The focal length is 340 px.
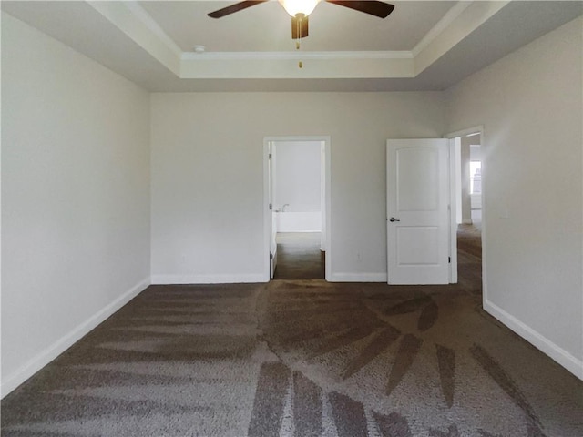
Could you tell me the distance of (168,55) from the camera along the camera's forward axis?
3.63 m

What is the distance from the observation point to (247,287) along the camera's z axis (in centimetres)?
457

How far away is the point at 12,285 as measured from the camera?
2332 mm

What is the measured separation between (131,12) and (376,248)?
3.85m

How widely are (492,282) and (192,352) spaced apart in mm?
3084

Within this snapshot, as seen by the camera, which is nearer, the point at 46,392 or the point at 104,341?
the point at 46,392

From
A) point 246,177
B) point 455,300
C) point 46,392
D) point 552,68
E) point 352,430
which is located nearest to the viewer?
point 352,430

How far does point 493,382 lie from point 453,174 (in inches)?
119

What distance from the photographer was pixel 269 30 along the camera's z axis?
3328 mm

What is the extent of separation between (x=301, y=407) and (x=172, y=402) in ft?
2.66

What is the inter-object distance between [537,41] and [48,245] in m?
4.34

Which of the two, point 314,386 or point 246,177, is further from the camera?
point 246,177

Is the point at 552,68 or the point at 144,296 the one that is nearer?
the point at 552,68

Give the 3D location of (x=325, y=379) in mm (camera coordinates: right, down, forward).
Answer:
(241, 1132, 2387)

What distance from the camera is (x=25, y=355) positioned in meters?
2.44

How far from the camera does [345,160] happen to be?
15.4 ft

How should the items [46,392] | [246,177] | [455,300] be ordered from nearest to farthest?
[46,392] < [455,300] < [246,177]

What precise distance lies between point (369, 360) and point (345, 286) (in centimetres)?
195

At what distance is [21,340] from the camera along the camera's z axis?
241 cm

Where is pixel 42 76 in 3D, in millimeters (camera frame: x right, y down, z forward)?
(-1905, -1083, 2592)

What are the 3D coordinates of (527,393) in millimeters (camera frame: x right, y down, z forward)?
(1544, 1146, 2215)

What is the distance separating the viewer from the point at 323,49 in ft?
12.5

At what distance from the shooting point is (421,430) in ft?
6.18
